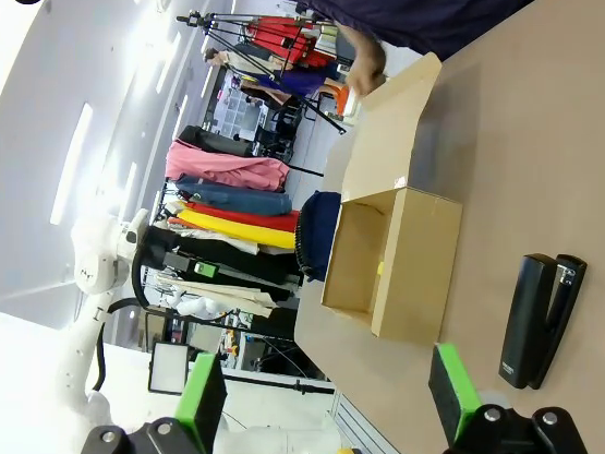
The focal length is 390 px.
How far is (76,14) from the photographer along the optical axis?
7.578 ft

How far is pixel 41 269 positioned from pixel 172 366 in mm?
2543

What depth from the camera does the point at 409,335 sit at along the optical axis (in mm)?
447

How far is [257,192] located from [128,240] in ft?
4.742

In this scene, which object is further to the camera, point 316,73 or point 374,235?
point 316,73

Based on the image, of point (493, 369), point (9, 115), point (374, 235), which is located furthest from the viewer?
point (9, 115)

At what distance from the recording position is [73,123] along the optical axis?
2.956 meters

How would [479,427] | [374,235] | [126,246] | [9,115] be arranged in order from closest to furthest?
1. [479,427]
2. [374,235]
3. [126,246]
4. [9,115]

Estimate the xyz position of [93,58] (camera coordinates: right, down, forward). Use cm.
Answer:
(-184.0, -148.4, 291.1)

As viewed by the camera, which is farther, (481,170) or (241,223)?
(241,223)

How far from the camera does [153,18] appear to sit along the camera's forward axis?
412.5 centimetres

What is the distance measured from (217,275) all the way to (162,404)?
3.156 feet

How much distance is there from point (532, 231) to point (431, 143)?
0.276m

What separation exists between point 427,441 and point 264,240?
1.665 meters

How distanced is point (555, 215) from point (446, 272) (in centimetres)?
17.0

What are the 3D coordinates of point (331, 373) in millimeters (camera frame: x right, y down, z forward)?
(59, 300, 770)

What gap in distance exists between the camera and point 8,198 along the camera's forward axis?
2.127 meters

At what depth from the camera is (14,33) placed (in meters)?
1.675

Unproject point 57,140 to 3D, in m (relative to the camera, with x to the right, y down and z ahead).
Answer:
(-1.990, -0.716, 2.726)

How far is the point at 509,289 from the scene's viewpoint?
356mm

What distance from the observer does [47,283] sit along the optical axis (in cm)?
306.1

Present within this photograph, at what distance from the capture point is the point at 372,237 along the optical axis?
68.6 centimetres

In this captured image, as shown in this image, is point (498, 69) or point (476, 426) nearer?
point (476, 426)
